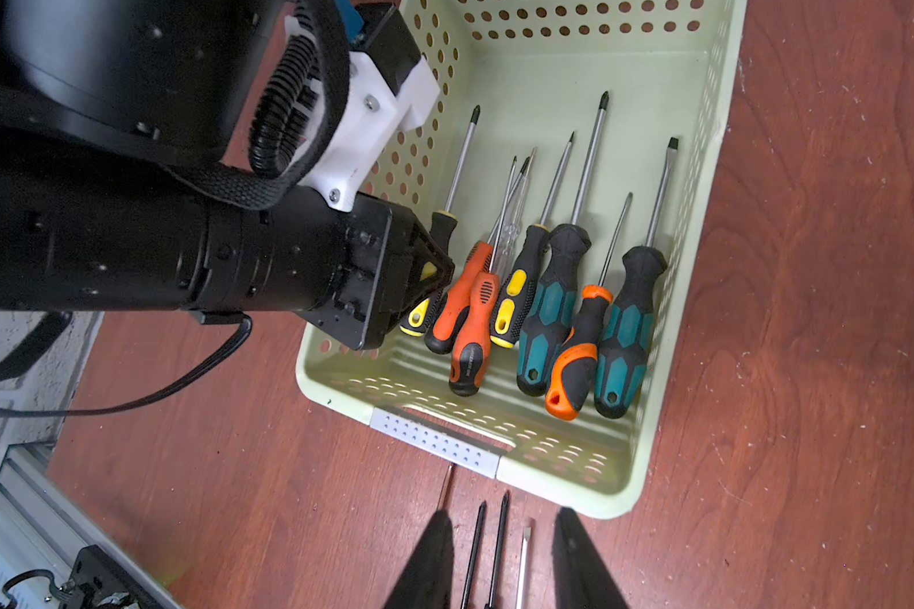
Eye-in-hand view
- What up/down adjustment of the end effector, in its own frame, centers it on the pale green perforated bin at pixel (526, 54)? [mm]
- For the arm to point straight at the pale green perforated bin at pixel (526, 54), its up/down shift in the gripper's own frame is 125 millimetres up.
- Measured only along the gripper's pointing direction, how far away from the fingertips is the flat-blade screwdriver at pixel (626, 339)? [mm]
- Around 139 millimetres forward.
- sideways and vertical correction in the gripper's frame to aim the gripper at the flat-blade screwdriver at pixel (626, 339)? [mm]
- To line the gripper up with the flat-blade screwdriver at pixel (626, 339) in its own frame, it should move 67 millimetres to the right and 27 millimetres down.
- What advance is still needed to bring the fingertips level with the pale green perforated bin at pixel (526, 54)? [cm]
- The pale green perforated bin at pixel (526, 54) is 31 centimetres ahead.
